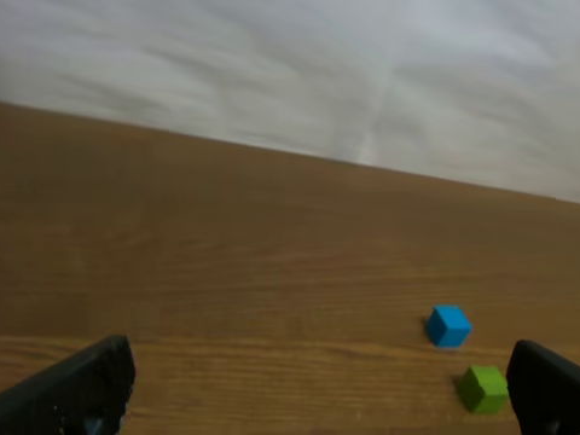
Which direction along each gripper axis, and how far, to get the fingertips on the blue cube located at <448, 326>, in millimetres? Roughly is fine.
112 right; 167 down; 202 forward
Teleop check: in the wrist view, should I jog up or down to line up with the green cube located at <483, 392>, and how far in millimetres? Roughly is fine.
177 down
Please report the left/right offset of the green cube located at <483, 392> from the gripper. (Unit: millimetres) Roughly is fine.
124 right
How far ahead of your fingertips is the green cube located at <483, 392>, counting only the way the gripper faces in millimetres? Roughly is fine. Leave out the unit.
141
